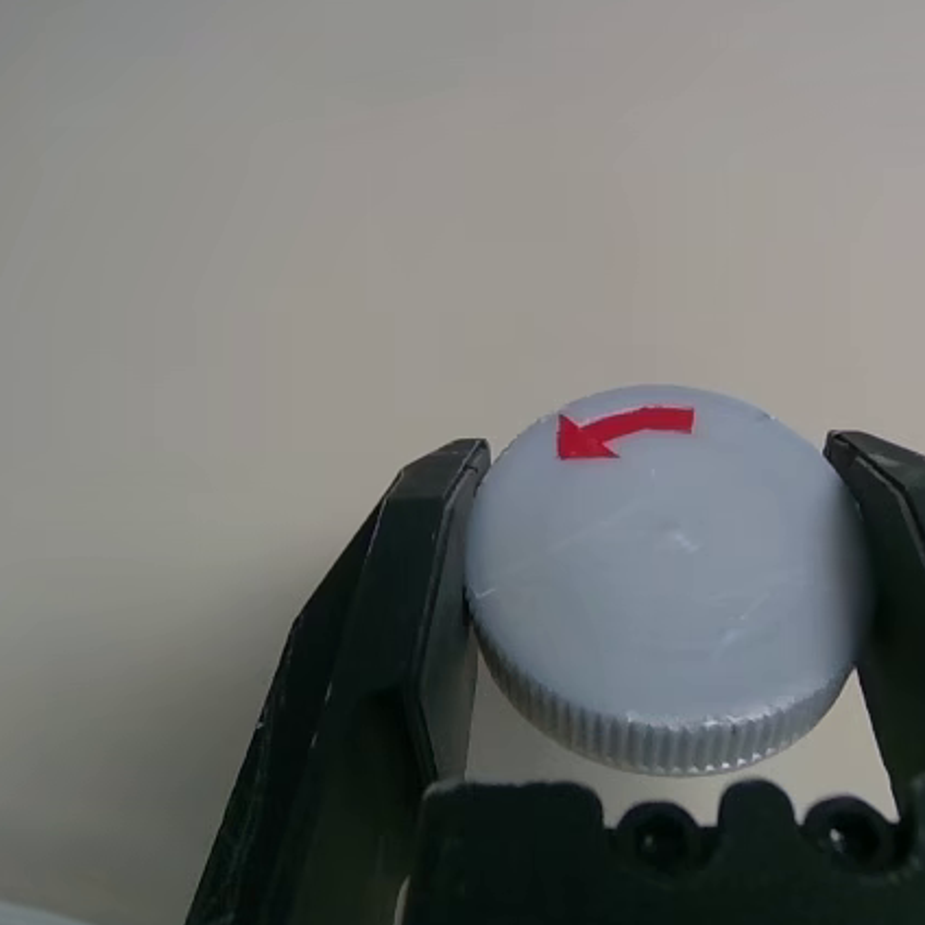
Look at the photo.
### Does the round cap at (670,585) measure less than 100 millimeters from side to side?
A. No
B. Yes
B

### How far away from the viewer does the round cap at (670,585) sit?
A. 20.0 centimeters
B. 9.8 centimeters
B

